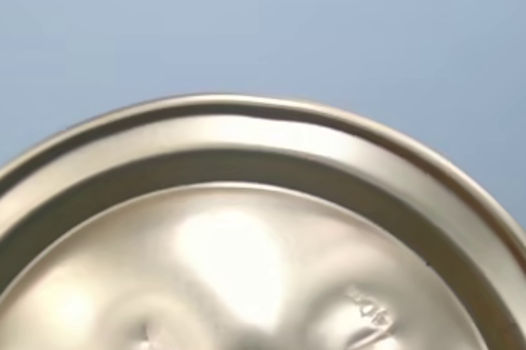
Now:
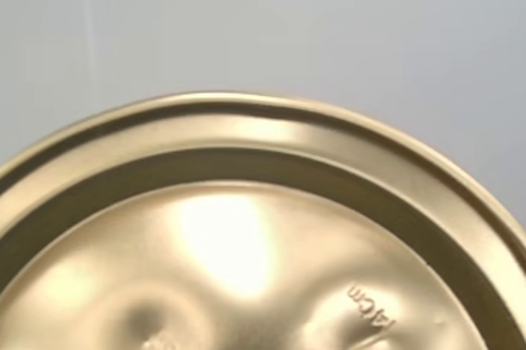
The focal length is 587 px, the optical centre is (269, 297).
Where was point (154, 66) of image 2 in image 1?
out of view
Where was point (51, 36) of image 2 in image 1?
out of view
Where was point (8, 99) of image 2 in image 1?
out of view
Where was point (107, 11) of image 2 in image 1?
out of view
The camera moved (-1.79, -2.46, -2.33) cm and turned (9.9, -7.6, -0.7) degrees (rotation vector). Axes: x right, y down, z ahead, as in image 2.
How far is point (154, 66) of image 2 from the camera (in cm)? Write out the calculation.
In image 1: out of view, so can't triangulate
Depth ≈ 31.0 cm
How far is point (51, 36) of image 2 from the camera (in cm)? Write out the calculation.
In image 1: out of view, so can't triangulate
Depth ≈ 32.1 cm
